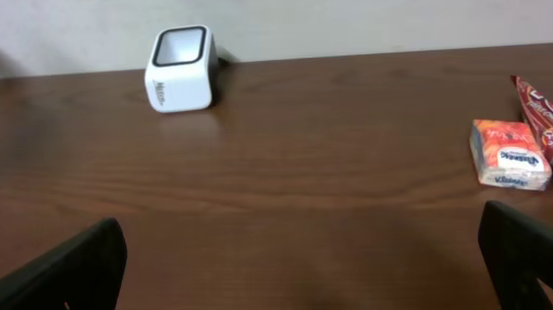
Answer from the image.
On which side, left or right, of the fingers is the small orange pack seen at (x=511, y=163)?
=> Right
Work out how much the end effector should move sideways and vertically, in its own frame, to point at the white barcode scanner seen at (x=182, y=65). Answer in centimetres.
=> Left by 15.1 cm, down by 7.0 cm
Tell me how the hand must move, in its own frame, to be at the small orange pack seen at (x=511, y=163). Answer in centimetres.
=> Right by 19.1 cm, down by 9.7 cm, forward by 19.1 cm
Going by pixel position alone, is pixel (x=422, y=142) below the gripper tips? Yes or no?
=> No
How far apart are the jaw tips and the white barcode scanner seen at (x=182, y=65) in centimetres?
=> About 42.4 cm
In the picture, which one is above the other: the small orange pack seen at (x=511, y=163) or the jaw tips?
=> The small orange pack seen at (x=511, y=163)
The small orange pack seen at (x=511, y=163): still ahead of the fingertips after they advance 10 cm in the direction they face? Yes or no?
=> Yes
